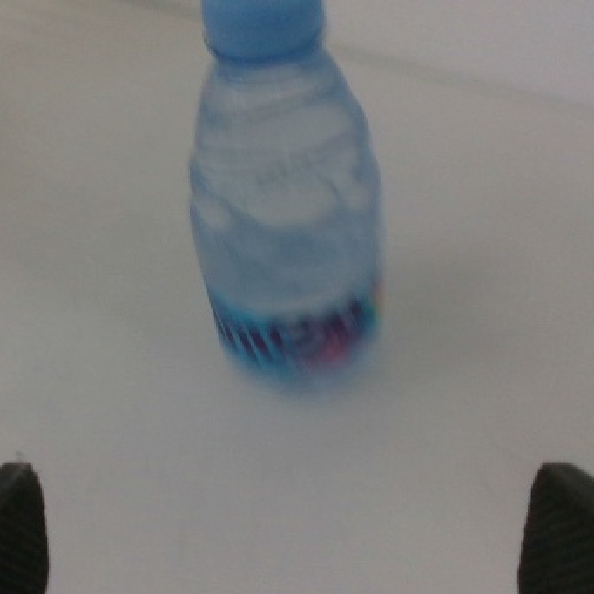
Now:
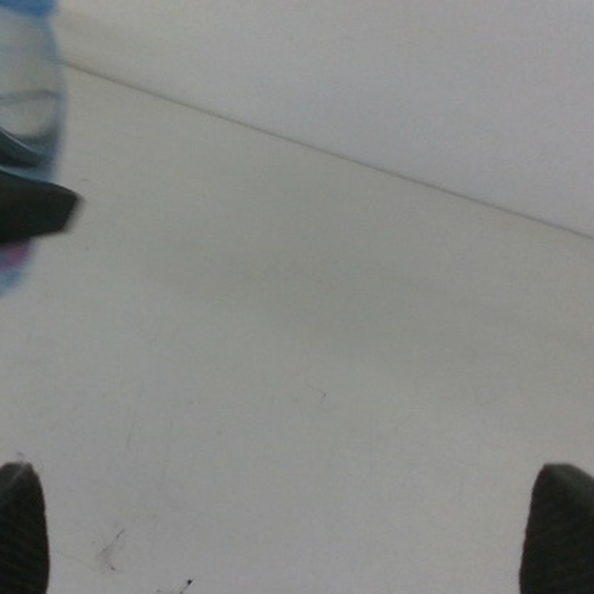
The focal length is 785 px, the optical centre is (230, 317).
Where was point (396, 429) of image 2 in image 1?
out of view
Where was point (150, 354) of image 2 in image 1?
[229, 395]
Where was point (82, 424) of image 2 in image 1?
[109, 514]
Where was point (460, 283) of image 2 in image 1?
out of view
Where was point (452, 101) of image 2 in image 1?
out of view
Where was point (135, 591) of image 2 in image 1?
out of view
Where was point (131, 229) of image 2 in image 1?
hidden
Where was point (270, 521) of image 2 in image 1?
out of view
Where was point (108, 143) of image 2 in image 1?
[180, 88]
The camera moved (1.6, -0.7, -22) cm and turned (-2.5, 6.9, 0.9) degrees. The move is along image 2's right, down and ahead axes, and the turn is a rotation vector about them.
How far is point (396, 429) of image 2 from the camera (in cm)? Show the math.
In image 1: out of view, so can't triangulate
Estimated depth ≈ 50.3 cm
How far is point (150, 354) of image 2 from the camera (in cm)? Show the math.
In image 1: (229, 395)
Lens distortion: small
With the camera's turn undone = (229, 395) rotated by (2.5, -6.9, -0.9) degrees = (135, 362)
Parallax in x = 135 - 150 = -15 px
Pixels from centre = 135 - 230 = -95 px
Depth = (focal length * move right - pixels from centre * move ahead) / parallax = (785 * 1.6 - (-95) * (-22)) / (-15) = (1256 - 2090) / (-15) = -834 / (-15) = 55.6 cm
